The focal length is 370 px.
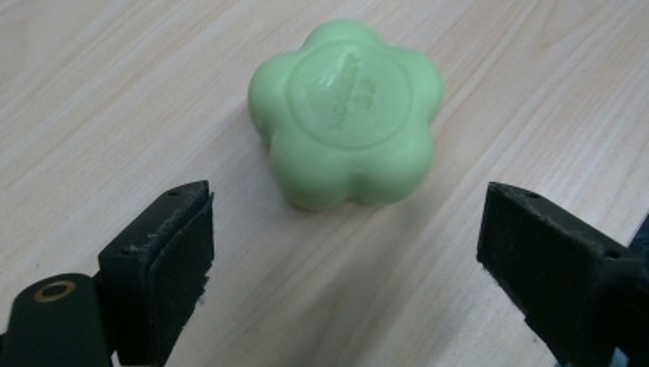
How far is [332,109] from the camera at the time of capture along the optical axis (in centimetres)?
11.1

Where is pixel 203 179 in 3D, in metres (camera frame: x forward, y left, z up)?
(0.140, 0.047, 0.002)

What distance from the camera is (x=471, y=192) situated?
14.2 centimetres

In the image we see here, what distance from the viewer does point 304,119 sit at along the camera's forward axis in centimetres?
11.0

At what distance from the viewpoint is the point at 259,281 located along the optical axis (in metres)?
0.13

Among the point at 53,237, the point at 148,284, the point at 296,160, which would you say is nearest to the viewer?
the point at 148,284

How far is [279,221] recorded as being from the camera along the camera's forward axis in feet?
0.45

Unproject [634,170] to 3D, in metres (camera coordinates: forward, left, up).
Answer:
(0.147, -0.121, 0.005)

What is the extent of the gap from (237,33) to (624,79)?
0.554 feet

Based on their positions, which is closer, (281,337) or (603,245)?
(603,245)

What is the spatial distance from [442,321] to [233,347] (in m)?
0.07

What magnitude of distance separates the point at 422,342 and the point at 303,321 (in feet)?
0.13

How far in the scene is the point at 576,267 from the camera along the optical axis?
0.07 metres

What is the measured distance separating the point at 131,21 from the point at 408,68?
0.13 m

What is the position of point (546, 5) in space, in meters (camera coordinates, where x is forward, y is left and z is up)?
(0.171, -0.102, 0.082)

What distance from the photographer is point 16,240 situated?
0.13 metres

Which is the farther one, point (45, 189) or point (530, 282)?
point (45, 189)

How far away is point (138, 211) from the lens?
136mm

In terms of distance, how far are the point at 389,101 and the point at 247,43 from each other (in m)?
0.08

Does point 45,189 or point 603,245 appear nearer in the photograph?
point 603,245

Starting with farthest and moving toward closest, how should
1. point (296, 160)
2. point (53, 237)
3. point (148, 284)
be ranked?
point (53, 237)
point (296, 160)
point (148, 284)

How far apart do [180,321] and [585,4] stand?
0.692ft

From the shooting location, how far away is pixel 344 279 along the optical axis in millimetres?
131
